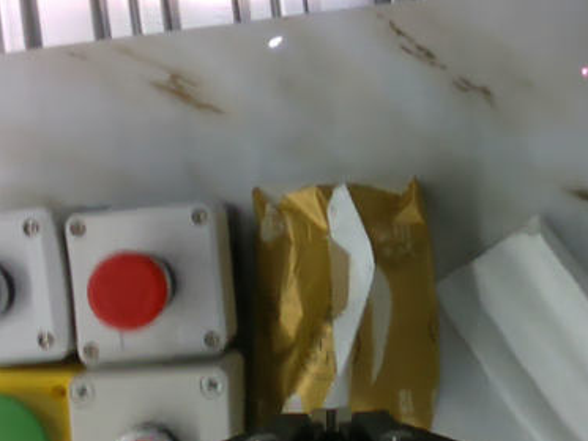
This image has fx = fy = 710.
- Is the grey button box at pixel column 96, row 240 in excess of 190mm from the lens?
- yes
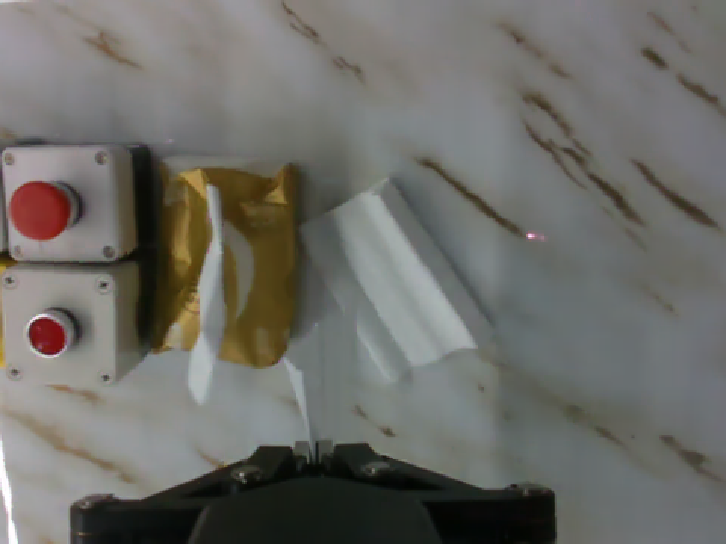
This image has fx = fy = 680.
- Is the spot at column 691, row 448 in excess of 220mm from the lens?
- yes
